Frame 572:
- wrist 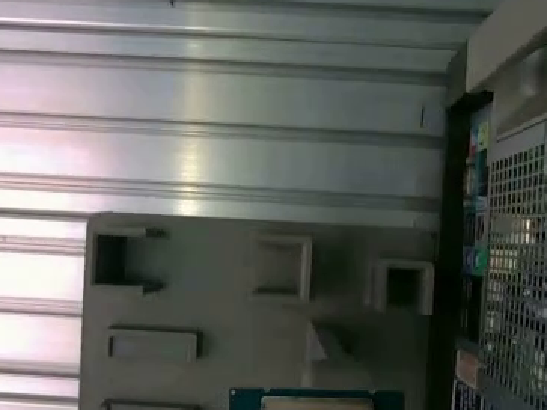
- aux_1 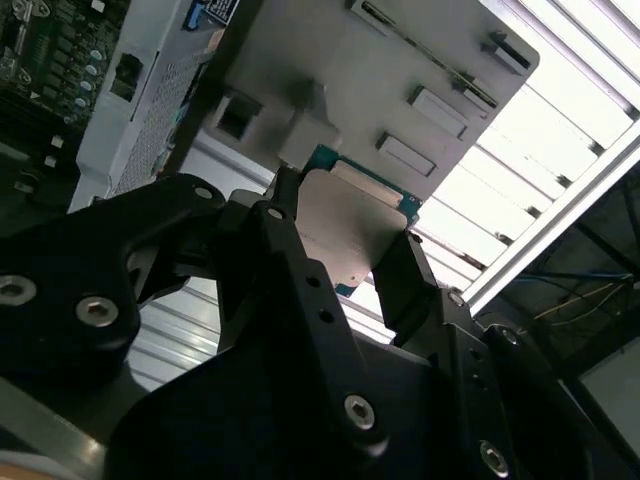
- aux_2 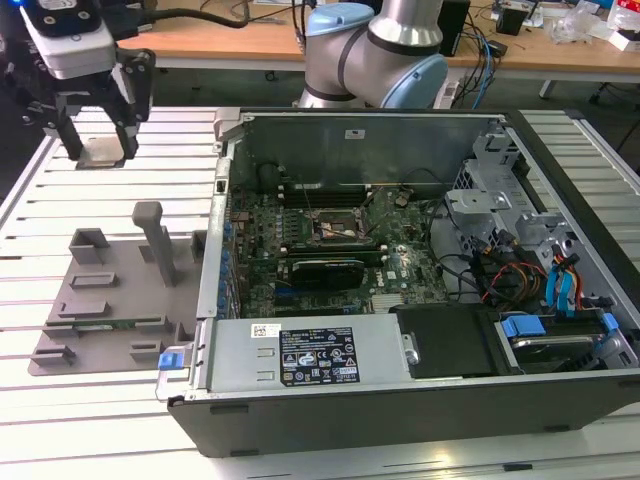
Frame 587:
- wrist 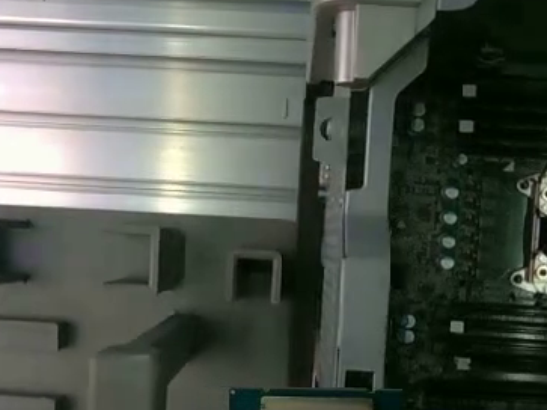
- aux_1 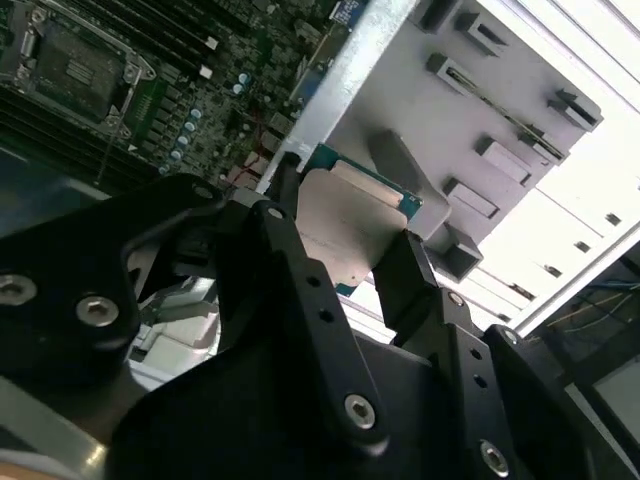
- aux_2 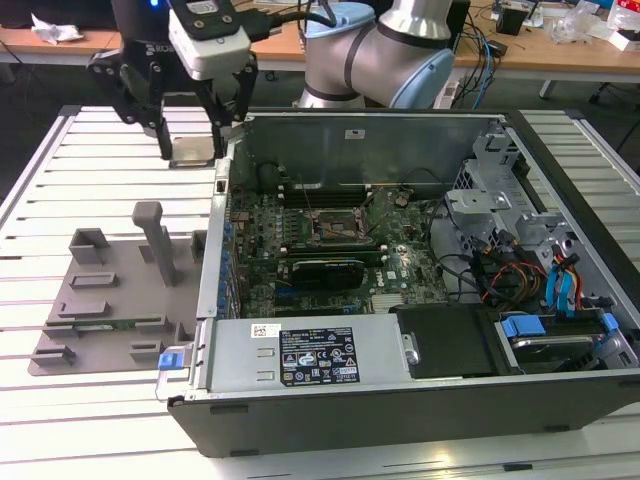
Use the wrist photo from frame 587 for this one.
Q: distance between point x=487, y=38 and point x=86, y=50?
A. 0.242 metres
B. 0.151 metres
A
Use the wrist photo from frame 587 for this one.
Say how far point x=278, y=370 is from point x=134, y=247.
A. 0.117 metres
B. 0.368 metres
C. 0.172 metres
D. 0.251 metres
A
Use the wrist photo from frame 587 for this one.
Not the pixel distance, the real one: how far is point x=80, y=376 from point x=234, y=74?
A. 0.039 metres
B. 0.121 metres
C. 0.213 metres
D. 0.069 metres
C
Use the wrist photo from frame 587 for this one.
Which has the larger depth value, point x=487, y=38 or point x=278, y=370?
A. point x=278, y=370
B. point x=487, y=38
A
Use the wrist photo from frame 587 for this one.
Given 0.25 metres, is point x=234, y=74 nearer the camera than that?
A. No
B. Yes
A
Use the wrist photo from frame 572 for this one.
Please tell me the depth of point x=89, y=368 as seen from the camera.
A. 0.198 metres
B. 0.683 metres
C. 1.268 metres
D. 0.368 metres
D
